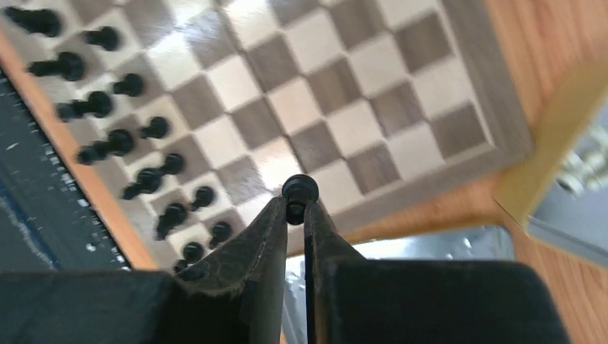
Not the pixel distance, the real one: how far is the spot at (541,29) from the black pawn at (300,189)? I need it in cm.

20.4 centimetres

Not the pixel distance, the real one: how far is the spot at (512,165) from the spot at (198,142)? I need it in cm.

22.1 centimetres

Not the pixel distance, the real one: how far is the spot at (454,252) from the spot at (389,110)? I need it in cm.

12.9 centimetres

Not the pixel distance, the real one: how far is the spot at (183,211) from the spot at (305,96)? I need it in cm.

12.4 centimetres

